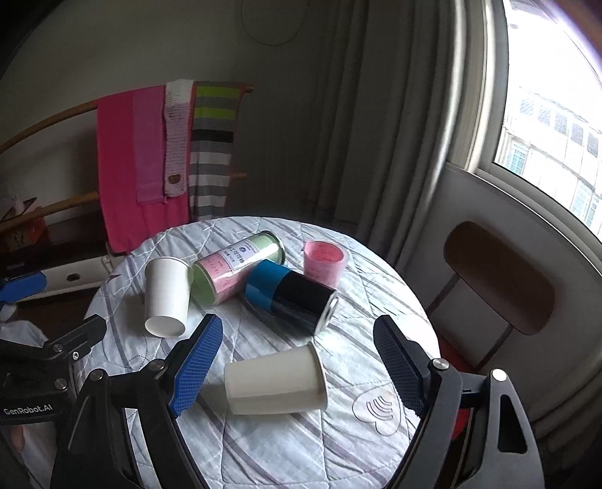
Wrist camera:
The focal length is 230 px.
Operator: If the camera moved only as far as the small pink cup at pixel (324, 260) is away, would it still fall short of the paper cup at pixel (287, 381)?
(A) no
(B) yes
Robot: A
Operator: Suppose one were moved onto the camera's line of sight to the other, both keeping their distances. Which of the small pink cup at pixel (324, 260) or the paper cup at pixel (287, 381) would be blocked?
(A) the paper cup
(B) the small pink cup
Robot: B
